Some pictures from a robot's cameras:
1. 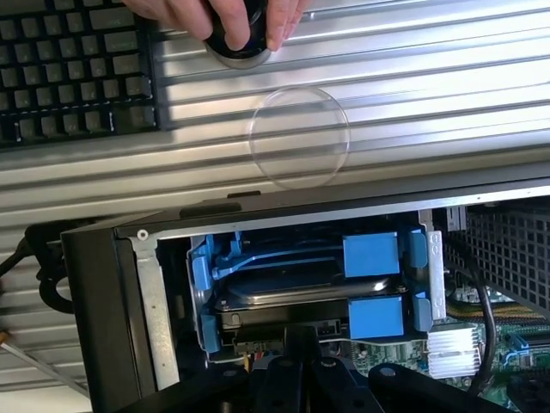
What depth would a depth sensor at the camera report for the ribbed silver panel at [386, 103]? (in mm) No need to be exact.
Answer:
314
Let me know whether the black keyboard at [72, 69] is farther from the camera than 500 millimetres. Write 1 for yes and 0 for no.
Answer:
0
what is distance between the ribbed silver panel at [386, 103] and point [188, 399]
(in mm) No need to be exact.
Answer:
300
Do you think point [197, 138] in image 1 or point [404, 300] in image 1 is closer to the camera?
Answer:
point [404, 300] in image 1
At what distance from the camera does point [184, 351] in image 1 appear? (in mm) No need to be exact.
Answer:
165
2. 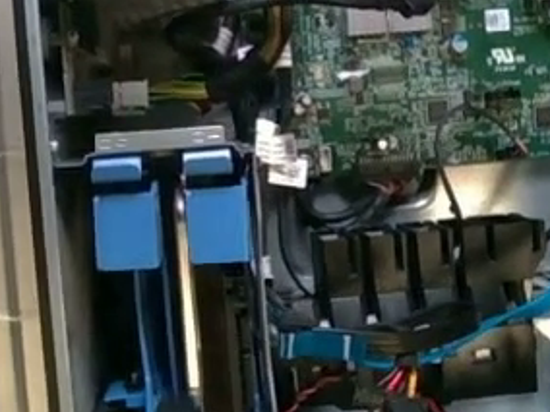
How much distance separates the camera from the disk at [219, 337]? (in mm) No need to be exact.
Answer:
276
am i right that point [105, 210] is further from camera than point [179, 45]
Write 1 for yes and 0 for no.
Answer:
0
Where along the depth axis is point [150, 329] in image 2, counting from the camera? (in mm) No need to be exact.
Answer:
292
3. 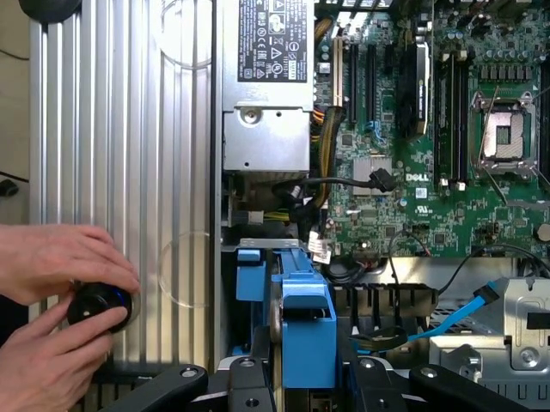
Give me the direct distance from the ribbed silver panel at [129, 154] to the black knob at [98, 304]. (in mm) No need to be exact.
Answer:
180
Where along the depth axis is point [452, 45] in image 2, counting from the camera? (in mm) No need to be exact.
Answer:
400
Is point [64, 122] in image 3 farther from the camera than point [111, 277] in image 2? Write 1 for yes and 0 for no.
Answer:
1
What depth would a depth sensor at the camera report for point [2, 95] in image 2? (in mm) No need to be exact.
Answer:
410
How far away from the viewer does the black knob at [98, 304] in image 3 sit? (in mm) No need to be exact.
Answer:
362
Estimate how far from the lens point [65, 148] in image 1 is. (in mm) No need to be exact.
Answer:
324
